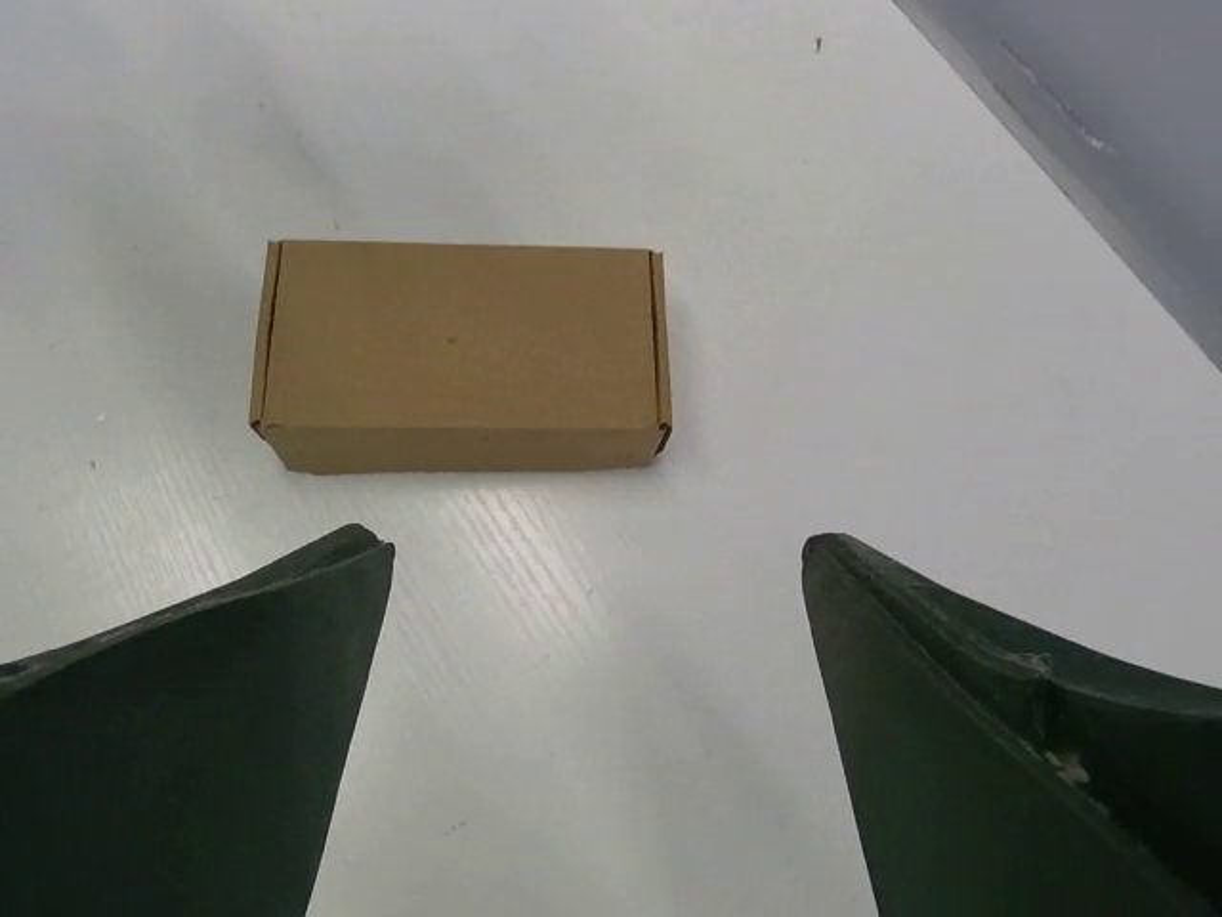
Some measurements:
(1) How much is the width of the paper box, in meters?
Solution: 0.105
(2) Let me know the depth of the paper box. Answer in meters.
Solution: 0.333
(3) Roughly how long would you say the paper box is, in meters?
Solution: 0.181
